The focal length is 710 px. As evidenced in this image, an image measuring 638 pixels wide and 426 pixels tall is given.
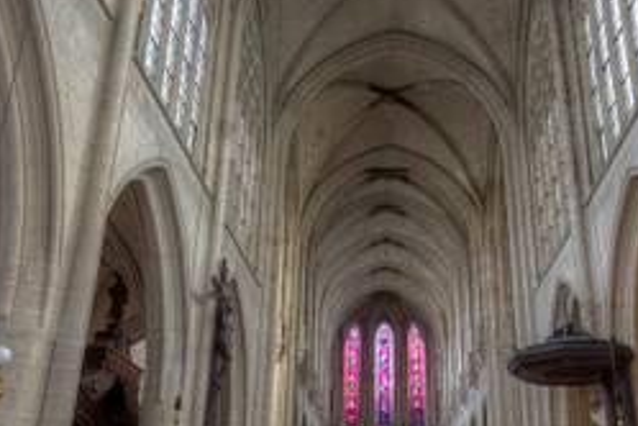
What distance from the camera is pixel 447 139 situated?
29684 mm

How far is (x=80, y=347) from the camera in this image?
9793 mm

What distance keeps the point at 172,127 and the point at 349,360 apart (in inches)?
1399

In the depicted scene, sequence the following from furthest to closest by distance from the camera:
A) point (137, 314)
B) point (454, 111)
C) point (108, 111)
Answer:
point (454, 111)
point (137, 314)
point (108, 111)

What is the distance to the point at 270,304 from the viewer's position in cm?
2364

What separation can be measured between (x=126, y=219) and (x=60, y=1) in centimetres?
670

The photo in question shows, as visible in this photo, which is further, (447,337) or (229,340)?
(447,337)

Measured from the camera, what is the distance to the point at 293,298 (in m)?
28.8

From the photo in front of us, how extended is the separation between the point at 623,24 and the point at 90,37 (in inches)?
389

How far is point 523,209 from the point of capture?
2207 cm

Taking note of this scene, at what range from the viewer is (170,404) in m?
13.6

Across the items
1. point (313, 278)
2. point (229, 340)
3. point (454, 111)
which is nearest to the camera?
point (229, 340)

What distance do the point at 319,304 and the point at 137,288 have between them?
19566mm

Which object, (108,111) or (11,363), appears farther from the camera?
(108,111)

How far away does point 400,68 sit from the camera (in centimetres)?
2749

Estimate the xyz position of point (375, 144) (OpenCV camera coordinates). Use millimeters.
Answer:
(2599, -2962, 31824)

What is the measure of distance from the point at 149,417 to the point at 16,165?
237 inches

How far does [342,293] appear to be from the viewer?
44.3m

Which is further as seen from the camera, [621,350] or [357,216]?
[357,216]

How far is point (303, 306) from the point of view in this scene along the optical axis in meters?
32.3

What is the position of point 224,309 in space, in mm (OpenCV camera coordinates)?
(-2060, 2170, 16052)

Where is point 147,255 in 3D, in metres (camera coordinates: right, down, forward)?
(-3.37, 0.87, 14.56)

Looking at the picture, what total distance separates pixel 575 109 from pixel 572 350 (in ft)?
22.7
